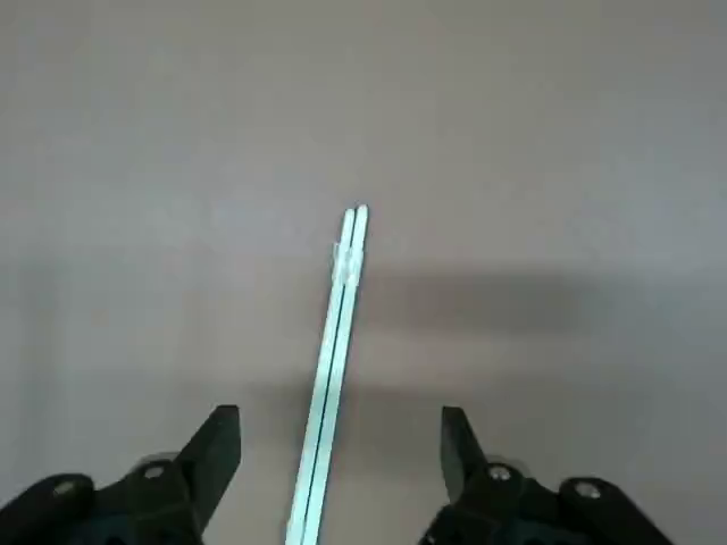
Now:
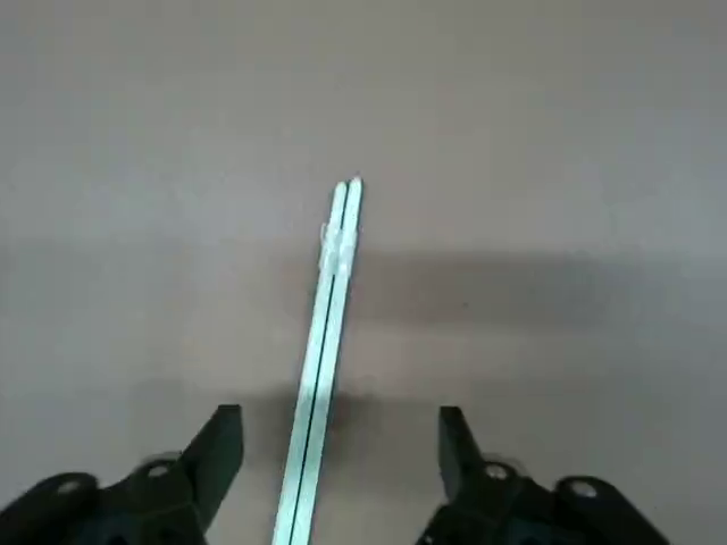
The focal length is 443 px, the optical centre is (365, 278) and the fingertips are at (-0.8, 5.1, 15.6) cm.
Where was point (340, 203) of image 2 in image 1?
[349, 225]
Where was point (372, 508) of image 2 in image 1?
[380, 489]
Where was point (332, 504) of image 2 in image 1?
[343, 485]
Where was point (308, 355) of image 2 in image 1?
[321, 354]
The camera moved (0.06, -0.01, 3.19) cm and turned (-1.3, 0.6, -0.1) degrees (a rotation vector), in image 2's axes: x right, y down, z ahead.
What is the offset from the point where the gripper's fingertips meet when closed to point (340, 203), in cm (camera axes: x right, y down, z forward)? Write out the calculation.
Same point in image 1: (349, 225)
Lens distortion: small, but there's too little parallax to triangulate reliably
Estimated depth ≈ 18.7 cm
Right of the camera = (x − centre x) × depth ÷ focal length = (340 − 365) × 18.7 ÷ 443 = -1.1 cm
Down from the camera = (y − centre y) × depth ÷ focal length = (203 − 278) × 18.7 ÷ 443 = -3.2 cm
From the fingertips = (right, down, depth) − fingertips = (-1.1, -3.2, 18.7) − (-0.8, 5.1, 15.6) = (-0.3, -8.3, 3.1) cm
Between the fingers? no
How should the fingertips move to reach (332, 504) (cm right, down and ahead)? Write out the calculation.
Same point in image 1: (343, 485)
Lens distortion: small
Corrected for the turn = (343, 485) rotated by (1.3, -0.6, 0.1) degrees = (338, 473)
Shift in y = 473 − 504 = -31 px
Pixels from centre = 473 − 278 = 195 px
Depth = (focal length × move down − pixels from centre × move ahead) ÷ shift = (443 × (-0.01) − 195 × 3.19) ÷ (-31) = (-4.43 − 622.05) ÷ (-31) = -626.48 ÷ (-31) = 20.2 cm
Right of the camera = (x − centre x) × depth ÷ focal length = (332 − 365) × 20.2 ÷ 443 = -1.5 cm
Down from the camera = (y − centre y) × depth ÷ focal length = (504 − 278) × 20.2 ÷ 443 = 10.3 cm
From the fingertips = (right, down, depth) − fingertips = (-1.5, 10.3, 20.2) − (-0.8, 5.1, 15.6) = (-0.7, 5.2, 4.6) cm
Between the fingers? no
